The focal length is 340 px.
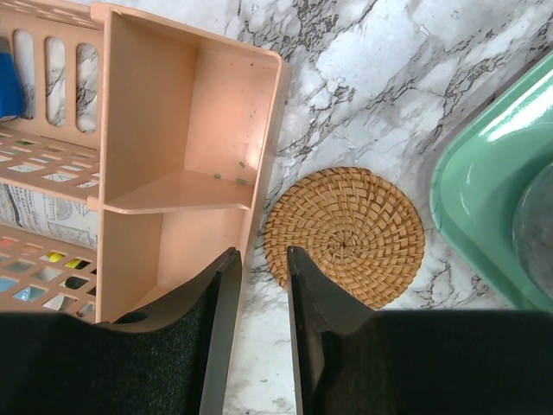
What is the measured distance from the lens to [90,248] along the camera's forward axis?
0.841 ft

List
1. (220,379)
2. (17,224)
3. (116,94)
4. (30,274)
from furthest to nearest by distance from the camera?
(17,224) > (30,274) > (116,94) > (220,379)

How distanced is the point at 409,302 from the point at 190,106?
202mm

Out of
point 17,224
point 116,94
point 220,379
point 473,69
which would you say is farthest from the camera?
point 17,224

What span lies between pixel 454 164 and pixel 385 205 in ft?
0.16

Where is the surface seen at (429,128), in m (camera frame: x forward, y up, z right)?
(0.204, 0.051, 0.091)

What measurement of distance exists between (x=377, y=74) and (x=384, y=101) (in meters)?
0.02

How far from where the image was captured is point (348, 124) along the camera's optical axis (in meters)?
0.21

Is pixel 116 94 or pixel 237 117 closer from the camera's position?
pixel 116 94

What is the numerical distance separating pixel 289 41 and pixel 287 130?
5.3 cm

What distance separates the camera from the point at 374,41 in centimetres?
19.5

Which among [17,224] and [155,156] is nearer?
[155,156]

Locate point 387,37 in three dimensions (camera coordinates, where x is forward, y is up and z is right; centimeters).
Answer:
(19.3, 10.0, 6.2)

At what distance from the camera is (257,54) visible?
172mm

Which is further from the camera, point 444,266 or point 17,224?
point 17,224

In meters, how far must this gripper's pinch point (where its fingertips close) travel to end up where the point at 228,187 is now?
0.08

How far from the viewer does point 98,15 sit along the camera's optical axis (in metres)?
0.13

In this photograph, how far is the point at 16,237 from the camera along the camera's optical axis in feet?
0.83

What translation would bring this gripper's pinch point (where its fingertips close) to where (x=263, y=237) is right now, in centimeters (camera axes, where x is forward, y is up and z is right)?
(9.5, 0.0, -0.5)

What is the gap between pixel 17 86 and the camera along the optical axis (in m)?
0.23

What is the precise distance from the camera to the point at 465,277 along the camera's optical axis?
0.23m

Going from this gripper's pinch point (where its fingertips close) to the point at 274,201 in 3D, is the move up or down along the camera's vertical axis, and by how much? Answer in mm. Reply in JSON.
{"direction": "up", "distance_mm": 26}

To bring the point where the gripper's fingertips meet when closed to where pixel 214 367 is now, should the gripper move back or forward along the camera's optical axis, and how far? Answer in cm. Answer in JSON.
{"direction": "back", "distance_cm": 5.9}

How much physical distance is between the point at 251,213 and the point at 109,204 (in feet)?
0.24

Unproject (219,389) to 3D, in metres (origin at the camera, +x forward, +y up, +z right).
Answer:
(0.097, -0.051, -0.018)

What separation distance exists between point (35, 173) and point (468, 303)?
27.8 centimetres

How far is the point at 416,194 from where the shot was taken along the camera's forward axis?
21.7cm
